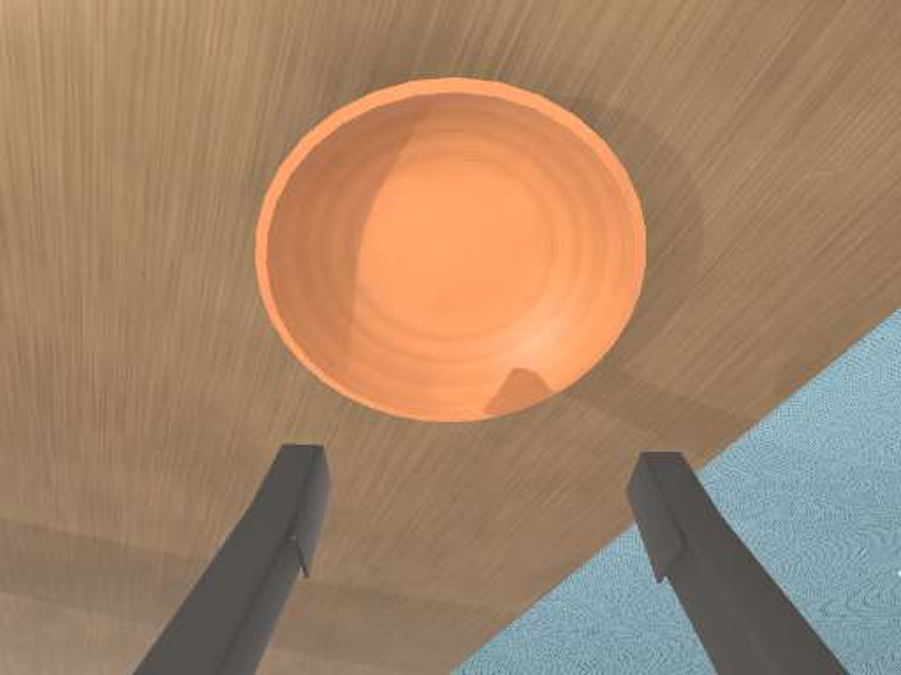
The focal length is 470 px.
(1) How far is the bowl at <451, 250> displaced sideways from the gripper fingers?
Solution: 0.3 in to the left
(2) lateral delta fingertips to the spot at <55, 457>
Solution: 7.8 in to the left
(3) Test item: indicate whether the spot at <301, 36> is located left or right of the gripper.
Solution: left
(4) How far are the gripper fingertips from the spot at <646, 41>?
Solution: 4.8 in
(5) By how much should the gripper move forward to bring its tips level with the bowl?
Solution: 2.8 in
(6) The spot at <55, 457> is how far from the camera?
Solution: 8.9 in
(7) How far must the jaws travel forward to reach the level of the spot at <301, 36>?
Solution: 2.9 in
